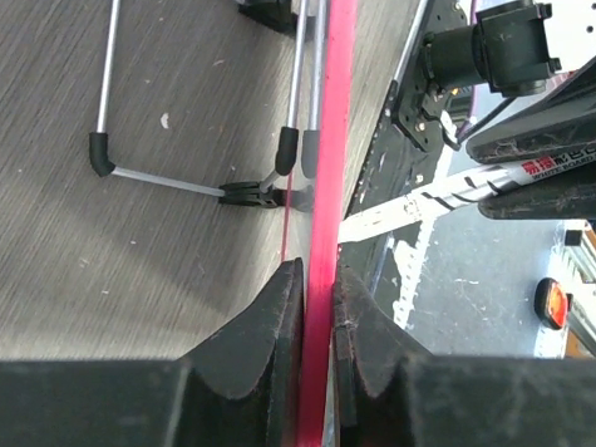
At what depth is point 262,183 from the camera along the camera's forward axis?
410mm

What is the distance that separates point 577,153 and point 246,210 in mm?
289

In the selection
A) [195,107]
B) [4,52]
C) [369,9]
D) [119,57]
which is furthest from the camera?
[369,9]

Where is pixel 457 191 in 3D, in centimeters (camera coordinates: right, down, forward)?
(4.6, -0.9, 15.5)

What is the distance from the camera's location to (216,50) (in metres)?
0.392

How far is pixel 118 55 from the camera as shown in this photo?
33.9cm

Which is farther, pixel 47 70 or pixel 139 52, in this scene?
pixel 139 52

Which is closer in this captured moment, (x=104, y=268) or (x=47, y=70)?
(x=47, y=70)

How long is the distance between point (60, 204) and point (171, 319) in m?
0.104

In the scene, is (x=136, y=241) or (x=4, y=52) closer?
(x=4, y=52)

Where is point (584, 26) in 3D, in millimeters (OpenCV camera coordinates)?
(240, -164, 436)

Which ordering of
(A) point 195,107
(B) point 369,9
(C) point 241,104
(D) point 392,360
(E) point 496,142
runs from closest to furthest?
(D) point 392,360 → (E) point 496,142 → (A) point 195,107 → (C) point 241,104 → (B) point 369,9

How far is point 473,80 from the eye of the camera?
0.547m

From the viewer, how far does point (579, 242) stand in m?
0.876

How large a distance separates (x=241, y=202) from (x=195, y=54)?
0.357ft

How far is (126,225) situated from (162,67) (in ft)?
0.353

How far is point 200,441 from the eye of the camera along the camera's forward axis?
0.149ft

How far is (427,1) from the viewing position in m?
0.593

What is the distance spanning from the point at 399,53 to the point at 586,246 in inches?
21.73

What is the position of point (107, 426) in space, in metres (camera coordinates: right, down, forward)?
(-0.011, 0.012, 0.032)

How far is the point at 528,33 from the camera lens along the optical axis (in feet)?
1.534

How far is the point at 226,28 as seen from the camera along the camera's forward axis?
1.306ft

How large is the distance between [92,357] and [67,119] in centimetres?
14.0
